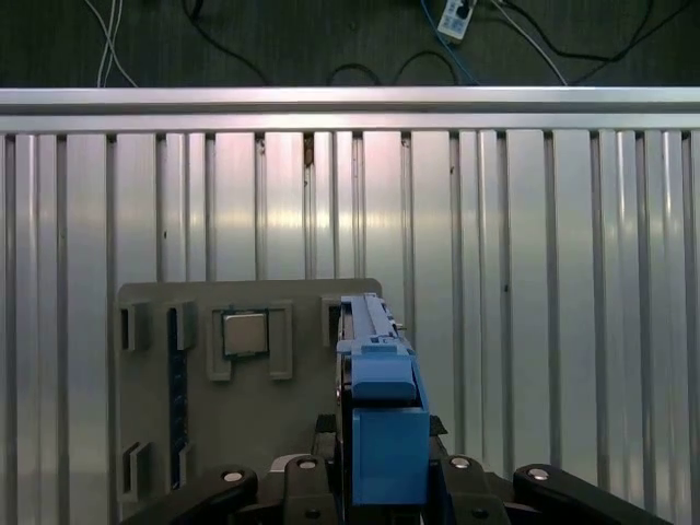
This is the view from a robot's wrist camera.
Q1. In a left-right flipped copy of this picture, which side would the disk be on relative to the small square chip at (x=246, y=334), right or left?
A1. left

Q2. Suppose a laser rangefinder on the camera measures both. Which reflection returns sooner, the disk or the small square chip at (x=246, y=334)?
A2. the disk

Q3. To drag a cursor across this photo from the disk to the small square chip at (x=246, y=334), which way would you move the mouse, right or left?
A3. left

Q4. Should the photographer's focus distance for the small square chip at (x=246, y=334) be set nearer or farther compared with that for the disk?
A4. farther

